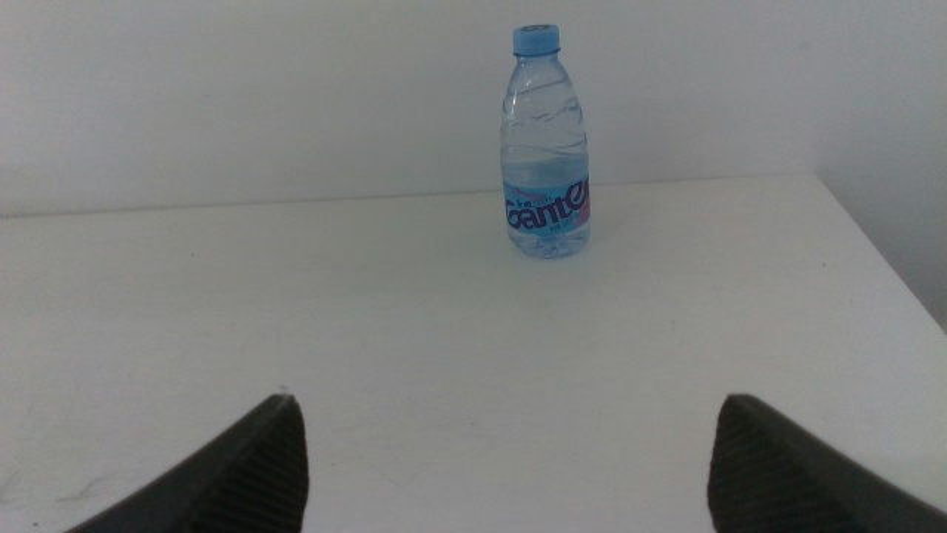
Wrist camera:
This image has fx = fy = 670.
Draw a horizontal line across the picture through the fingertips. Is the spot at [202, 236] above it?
Yes.

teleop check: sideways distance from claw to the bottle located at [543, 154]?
The TCP must translate sideways to align with the bottle located at [543, 154], by 4.2 centimeters right.

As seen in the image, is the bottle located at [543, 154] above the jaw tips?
Yes.

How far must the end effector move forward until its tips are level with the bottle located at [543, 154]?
The approach-axis offset between the TCP and the bottle located at [543, 154] is 37.0 centimeters.

